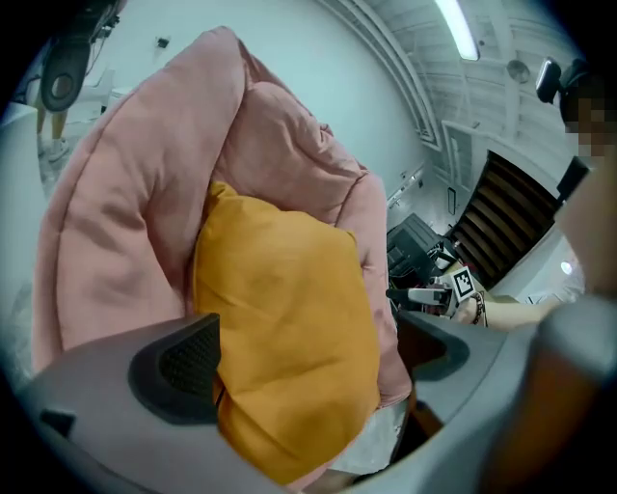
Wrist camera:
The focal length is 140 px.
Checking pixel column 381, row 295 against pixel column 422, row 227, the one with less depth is pixel column 381, row 295.
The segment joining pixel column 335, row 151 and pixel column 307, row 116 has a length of 11 centimeters.
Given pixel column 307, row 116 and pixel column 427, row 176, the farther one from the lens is pixel column 427, row 176.
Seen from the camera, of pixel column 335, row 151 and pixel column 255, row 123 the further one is pixel column 335, row 151.
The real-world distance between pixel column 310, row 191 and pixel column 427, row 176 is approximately 418 centimeters.
